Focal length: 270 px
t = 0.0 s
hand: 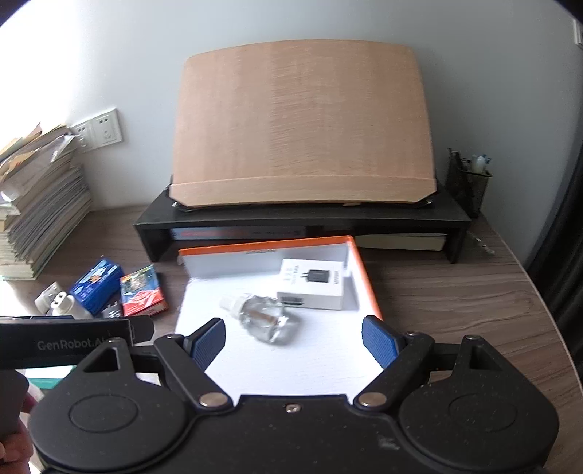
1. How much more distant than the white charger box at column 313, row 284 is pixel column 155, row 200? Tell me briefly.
by 4.0 in
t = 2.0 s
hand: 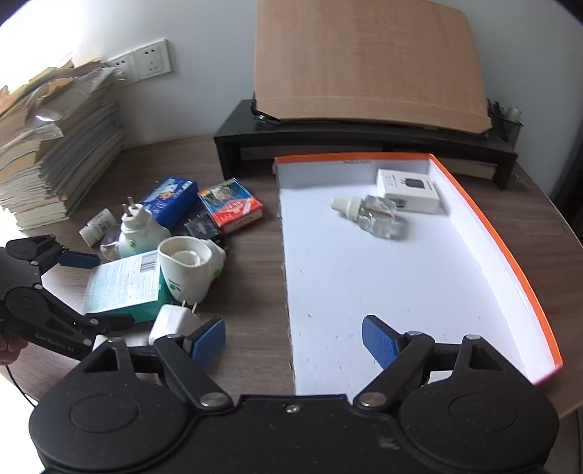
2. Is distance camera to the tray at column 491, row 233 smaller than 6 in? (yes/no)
No
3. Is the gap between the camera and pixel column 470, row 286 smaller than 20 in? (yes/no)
Yes
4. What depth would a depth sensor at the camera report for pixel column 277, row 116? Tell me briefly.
Estimated at 13.7 in.
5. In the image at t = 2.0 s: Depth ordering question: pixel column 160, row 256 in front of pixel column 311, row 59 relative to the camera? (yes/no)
Yes
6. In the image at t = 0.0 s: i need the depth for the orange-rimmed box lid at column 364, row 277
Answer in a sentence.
The depth is 11.2 in.
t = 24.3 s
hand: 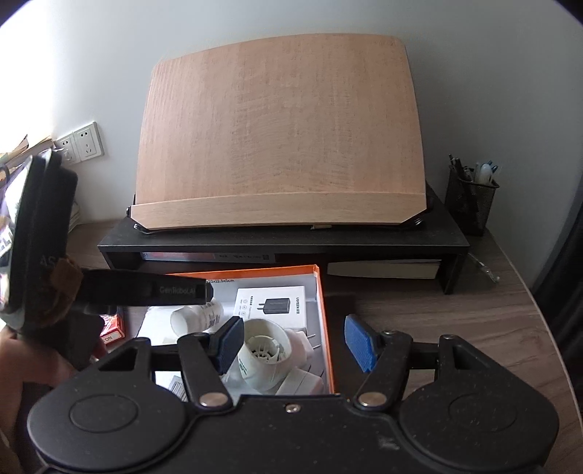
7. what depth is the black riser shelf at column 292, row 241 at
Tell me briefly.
11.4 in.
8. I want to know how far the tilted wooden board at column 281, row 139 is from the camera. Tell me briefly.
Around 12.1 in.
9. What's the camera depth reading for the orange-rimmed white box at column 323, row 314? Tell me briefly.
9.4 in.
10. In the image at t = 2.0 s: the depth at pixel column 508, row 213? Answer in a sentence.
I'd say 12.8 in.
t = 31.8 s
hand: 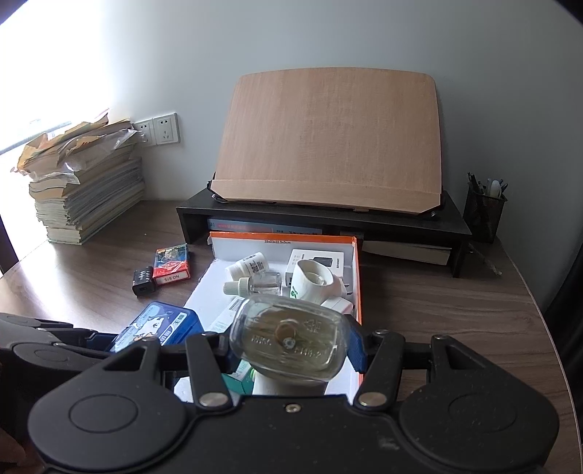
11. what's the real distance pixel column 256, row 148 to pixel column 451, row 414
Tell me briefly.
Just about 18.6 in.
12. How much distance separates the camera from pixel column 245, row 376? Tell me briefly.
Somewhere near 8.3 in.
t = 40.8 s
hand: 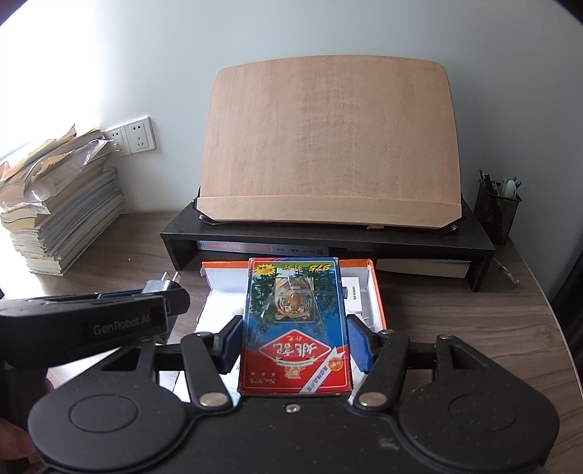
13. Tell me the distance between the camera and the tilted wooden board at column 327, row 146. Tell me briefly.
Around 14.1 in.
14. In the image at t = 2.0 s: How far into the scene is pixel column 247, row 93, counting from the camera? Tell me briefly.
Looks like 19.3 in.
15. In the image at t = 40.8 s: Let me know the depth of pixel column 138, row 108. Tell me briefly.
Somewhere near 19.3 in.
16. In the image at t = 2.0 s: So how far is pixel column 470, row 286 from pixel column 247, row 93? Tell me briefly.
Around 20.7 in, point to point.
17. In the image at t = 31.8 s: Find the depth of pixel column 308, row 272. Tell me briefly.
Depth: 12.7 in.
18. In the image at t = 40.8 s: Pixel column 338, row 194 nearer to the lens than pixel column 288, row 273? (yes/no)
No
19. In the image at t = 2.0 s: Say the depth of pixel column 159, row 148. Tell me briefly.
21.0 in.
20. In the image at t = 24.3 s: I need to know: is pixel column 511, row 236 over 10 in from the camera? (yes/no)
Yes
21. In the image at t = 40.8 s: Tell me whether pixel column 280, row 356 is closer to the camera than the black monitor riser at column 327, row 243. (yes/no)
Yes
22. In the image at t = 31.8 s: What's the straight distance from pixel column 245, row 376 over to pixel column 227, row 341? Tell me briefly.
Looks like 5.0 in.
